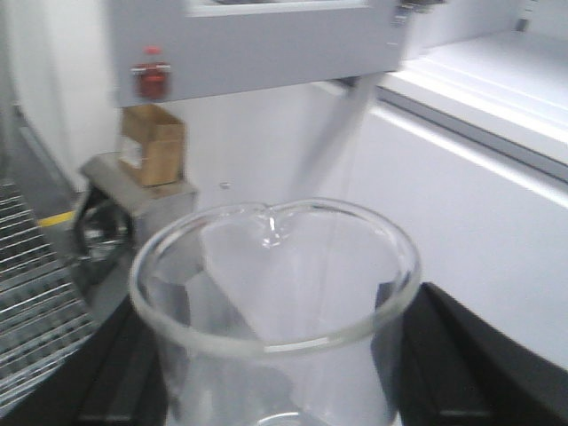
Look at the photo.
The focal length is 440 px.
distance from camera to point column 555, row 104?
590 millimeters

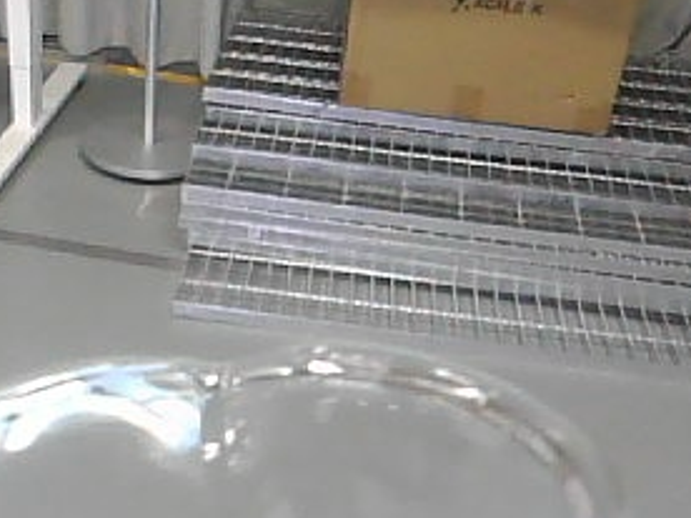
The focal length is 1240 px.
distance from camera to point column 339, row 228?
2162 millimeters

